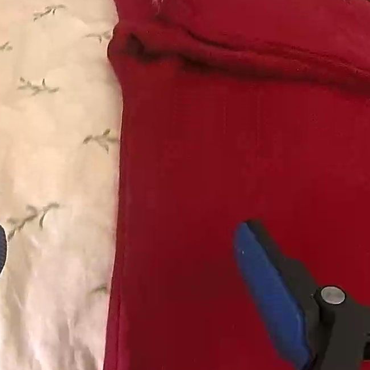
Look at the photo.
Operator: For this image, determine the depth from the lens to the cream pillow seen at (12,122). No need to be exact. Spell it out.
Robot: one hundred fifty-five millimetres
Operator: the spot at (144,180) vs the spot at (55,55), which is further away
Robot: the spot at (55,55)
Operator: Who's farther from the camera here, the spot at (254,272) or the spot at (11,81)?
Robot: the spot at (11,81)
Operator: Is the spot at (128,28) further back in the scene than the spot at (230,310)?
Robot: yes
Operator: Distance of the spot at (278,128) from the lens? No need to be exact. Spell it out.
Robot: one hundred eighty-one millimetres
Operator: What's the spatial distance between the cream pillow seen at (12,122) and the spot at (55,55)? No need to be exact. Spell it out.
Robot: fifty-four millimetres
